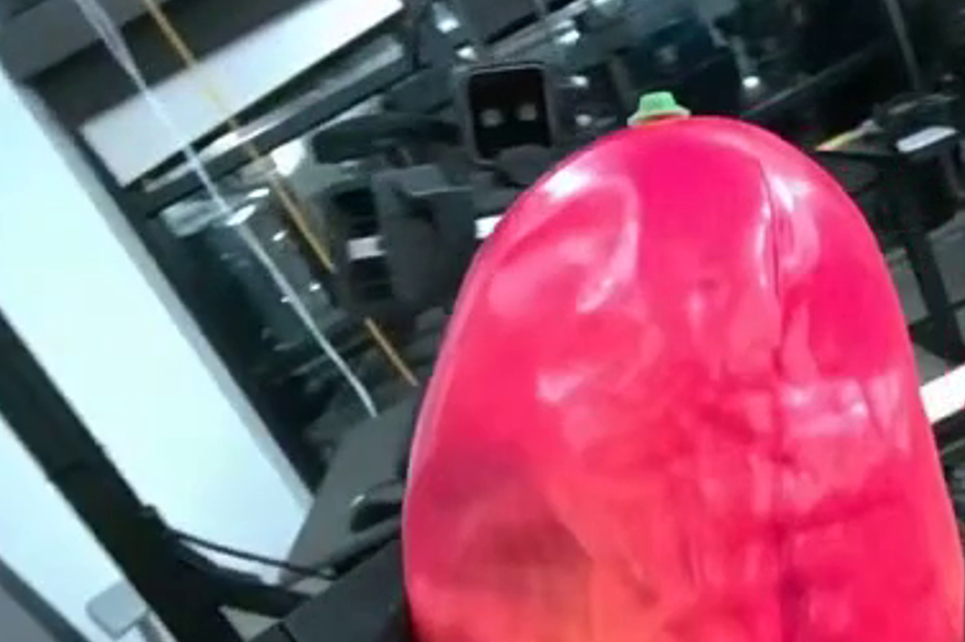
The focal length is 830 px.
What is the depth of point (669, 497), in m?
0.071
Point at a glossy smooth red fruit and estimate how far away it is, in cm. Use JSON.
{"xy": [684, 500], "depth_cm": 7.1}
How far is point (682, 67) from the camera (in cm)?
352.3
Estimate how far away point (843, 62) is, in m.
3.542
